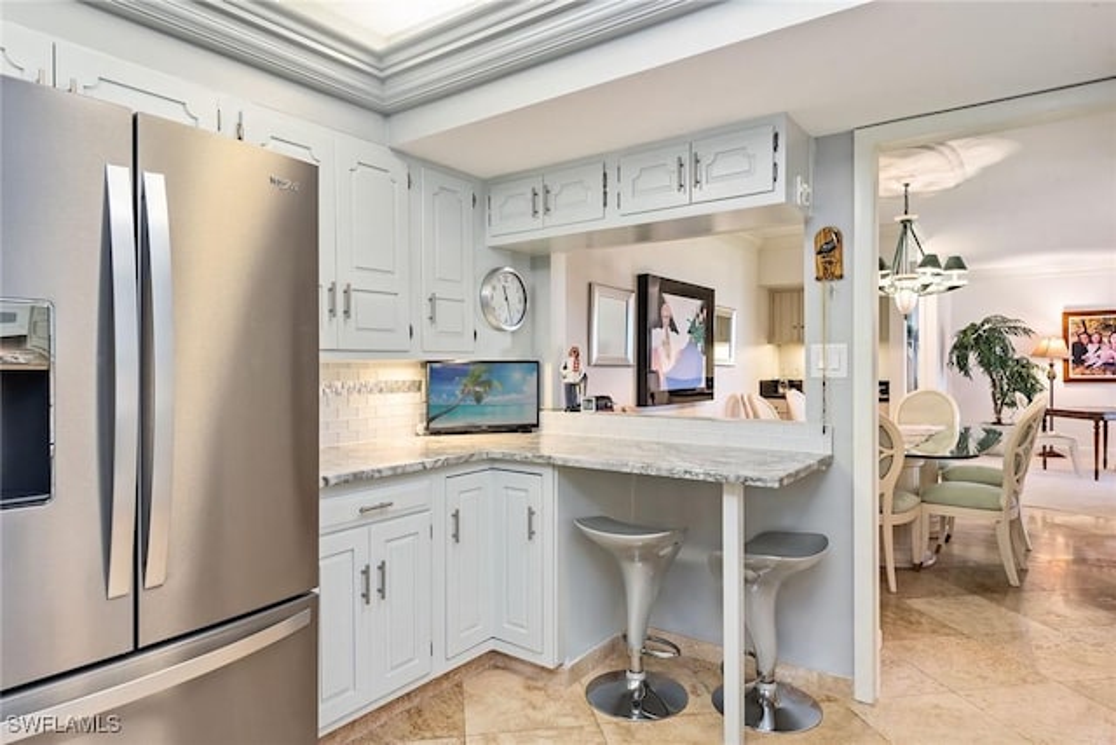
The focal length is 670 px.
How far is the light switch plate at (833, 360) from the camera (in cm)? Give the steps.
Edges: (809, 360), (848, 360)
True span ≈ 14.9 cm
Span in pixels = 848 - 809 = 39 px
Depth = focal length * true span / span in pixels = 670 * 14.9 / 39 = 256.0 cm
